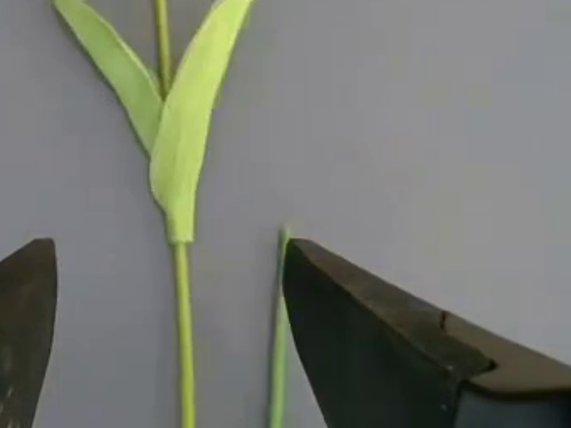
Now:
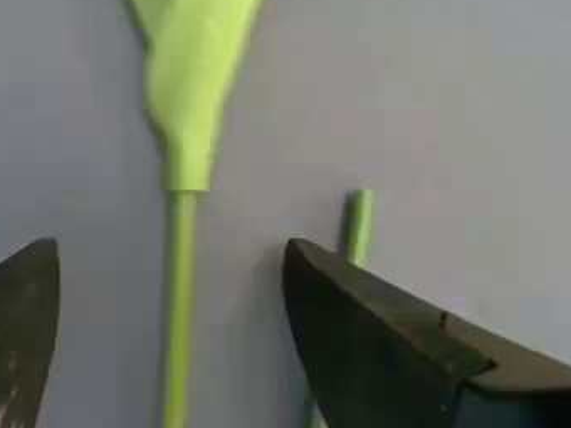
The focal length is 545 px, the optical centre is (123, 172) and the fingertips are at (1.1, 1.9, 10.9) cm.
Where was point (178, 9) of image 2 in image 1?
[162, 136]
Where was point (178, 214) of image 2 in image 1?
[177, 258]
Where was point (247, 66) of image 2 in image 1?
[211, 158]
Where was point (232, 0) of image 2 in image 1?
[195, 124]
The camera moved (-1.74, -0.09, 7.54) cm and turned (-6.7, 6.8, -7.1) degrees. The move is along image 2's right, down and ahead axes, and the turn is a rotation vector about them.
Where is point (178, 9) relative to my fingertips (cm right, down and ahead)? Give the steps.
Match in image 1: (162, 136)
Lens distortion: small
Corrected for the turn = (162, 136) rotated by (6.7, -6.8, 7.1) degrees = (106, 73)
Disparity in x = 106 - 178 = -72 px
Pixels from centre = 106 - 123 = -17 px
Depth = (focal length × move right - pixels from centre × move ahead) / disparity = (545 × (-1.74) - (-17) × 7.54) / (-72) = (-948.3 - (-128.18)) / (-72) = -820.12 / (-72) = 11.4 cm
Right of the camera = (x - centre x) × depth / focal length = (178 - 123) × 11.4 / 545 = 1.2 cm
Down from the camera = (y - centre y) × depth / focal length = (9 - 172) × 11.4 / 545 = -3.4 cm
From the fingertips = (right, down, depth) - fingertips = (1.2, -3.4, 11.4) - (1.1, 1.9, 10.9) = (0.1, -5.3, 0.5) cm
Between the fingers? no
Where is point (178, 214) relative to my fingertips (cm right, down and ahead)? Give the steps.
Match in image 1: (177, 258)
Lens distortion: small
Corrected for the turn = (177, 258) rotated by (6.7, -6.8, 7.1) degrees = (105, 195)
Disparity in x = 105 - 178 = -73 px
Pixels from centre = 105 - 123 = -18 px
Depth = (focal length × move right - pixels from centre × move ahead) / disparity = (545 × (-1.74) - (-18) × 7.54) / (-73) = (-948.3 - (-135.72)) / (-73) = -812.58 / (-73) = 11.1 cm
Right of the camera = (x - centre x) × depth / focal length = (178 - 123) × 11.1 / 545 = 1.1 cm
Down from the camera = (y - centre y) × depth / focal length = (214 - 172) × 11.1 / 545 = 0.9 cm
From the fingertips = (right, down, depth) - fingertips = (1.1, 0.9, 11.1) - (1.1, 1.9, 10.9) = (0.0, -1.0, 0.2) cm
Between the fingers? maybe
